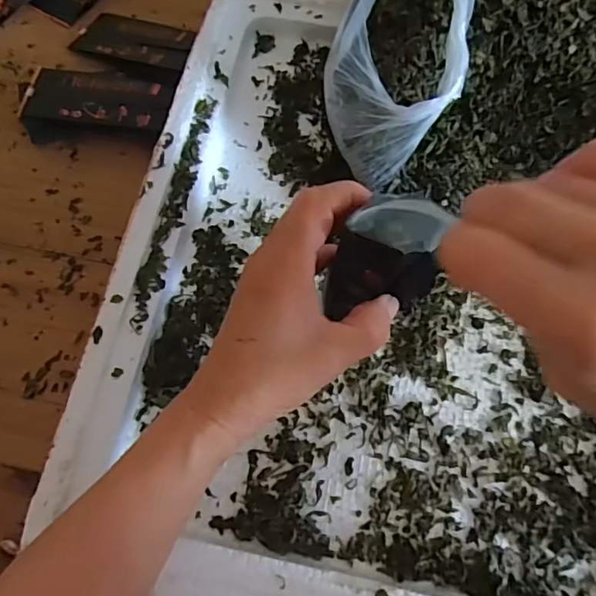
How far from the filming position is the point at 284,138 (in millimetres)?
405

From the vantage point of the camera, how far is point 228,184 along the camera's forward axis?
1.299 ft

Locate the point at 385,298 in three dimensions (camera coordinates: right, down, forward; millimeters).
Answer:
(45, 0, 275)

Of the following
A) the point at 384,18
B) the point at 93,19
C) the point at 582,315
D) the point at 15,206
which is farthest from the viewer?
the point at 93,19

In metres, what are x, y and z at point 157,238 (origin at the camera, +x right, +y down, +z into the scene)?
(-0.096, -0.041, 0.355)

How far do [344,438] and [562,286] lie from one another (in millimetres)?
217

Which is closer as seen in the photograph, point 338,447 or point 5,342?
point 338,447

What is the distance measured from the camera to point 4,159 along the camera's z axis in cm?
42.1

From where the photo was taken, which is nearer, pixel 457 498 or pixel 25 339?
pixel 457 498

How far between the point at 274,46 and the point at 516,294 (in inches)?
14.35

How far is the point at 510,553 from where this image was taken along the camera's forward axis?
0.316 m

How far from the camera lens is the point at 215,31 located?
0.408m

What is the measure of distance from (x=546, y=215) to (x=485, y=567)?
235mm

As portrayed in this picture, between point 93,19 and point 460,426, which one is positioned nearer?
point 460,426

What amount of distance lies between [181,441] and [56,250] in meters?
0.223

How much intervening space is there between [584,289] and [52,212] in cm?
38.8

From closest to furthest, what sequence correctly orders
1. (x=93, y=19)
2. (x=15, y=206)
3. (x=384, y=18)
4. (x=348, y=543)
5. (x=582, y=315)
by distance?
(x=582, y=315) < (x=348, y=543) < (x=384, y=18) < (x=15, y=206) < (x=93, y=19)

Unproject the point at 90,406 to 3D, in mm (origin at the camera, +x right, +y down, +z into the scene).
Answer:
(-124, 64, 316)

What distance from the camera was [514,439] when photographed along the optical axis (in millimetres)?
337

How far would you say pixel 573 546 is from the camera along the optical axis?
0.315m

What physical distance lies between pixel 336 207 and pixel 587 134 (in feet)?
0.796

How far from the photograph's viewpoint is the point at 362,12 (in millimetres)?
328

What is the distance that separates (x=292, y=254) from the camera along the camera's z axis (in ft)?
0.815
